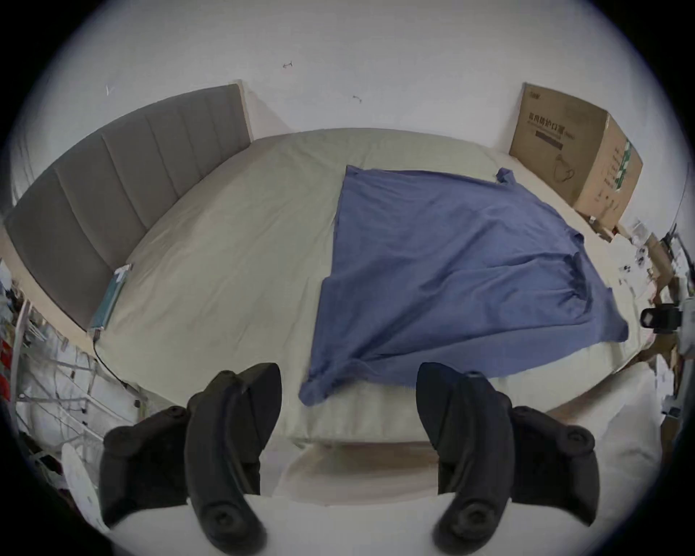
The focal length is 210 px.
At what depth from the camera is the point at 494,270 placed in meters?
0.24

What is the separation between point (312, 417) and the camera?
0.513ft

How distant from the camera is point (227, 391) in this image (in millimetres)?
62

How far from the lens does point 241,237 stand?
1.049 ft

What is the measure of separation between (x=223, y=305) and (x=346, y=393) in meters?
0.18

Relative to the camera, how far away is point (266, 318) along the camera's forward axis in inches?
8.73

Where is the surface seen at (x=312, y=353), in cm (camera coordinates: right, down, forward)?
(-3.5, 7.3, 19.2)

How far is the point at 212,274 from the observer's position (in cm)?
26.9

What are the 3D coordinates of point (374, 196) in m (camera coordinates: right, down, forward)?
(0.052, -0.162, 0.380)

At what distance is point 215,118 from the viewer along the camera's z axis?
55.6 centimetres

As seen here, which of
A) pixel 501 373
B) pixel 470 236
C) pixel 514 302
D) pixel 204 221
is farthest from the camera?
pixel 204 221

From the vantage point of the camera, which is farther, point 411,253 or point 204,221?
point 204,221

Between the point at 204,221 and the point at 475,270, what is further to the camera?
the point at 204,221

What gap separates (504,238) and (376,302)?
0.28 meters

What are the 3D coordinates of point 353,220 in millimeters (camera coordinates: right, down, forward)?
(10, -95, 329)

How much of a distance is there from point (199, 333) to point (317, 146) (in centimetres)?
70.3

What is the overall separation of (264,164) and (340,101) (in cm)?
60.7

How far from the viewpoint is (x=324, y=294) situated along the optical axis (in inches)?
9.28

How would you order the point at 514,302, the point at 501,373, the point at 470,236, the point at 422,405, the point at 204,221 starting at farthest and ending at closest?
the point at 204,221
the point at 470,236
the point at 514,302
the point at 501,373
the point at 422,405

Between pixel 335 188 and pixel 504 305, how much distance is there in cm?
37.5

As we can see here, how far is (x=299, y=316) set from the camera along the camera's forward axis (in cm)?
22.3

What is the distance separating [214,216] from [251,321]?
0.998 feet

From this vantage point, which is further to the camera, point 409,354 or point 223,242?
point 223,242
